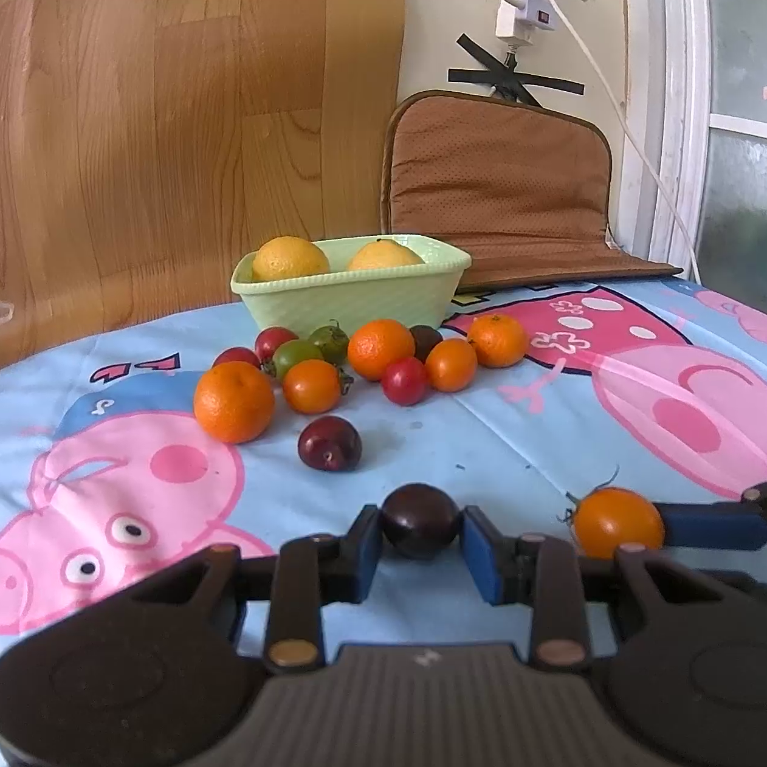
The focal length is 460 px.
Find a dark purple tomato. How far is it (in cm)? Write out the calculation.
Position in the image: (420, 516)
Opposite edges: (393, 491), (445, 547)
Apparent size = √((445 − 393)² + (547 − 491)²) = 76 px
Real size ≈ 2.5 cm
Depth = focal length × real size ÷ apparent size = 460 × 2.5 ÷ 76 = 15.1 cm
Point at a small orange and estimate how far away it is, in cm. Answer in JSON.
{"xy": [234, 396], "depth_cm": 19.8}
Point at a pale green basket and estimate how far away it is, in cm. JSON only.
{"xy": [410, 295], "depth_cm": 30.1}
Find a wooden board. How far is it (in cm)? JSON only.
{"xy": [116, 146], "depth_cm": 31.5}
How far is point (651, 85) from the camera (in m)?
0.51
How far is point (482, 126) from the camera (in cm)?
47.7
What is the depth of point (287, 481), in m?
0.19
